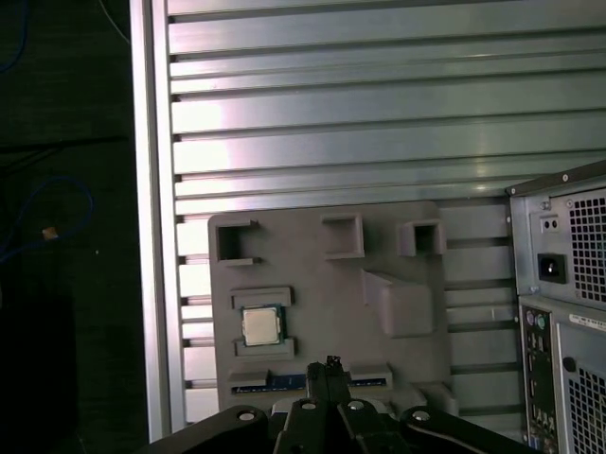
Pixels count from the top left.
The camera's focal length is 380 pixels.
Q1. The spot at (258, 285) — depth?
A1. Around 35.2 cm.

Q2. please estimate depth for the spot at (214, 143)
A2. Around 36.4 cm.

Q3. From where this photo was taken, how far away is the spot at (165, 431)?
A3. Around 35.8 cm.

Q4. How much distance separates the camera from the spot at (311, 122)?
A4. Around 36.2 cm.

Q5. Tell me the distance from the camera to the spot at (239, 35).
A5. Around 36.6 cm.

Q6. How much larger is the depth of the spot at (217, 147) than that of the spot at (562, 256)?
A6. Around 6.6 cm.

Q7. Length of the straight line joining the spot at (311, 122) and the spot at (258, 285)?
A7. Around 16.4 cm.

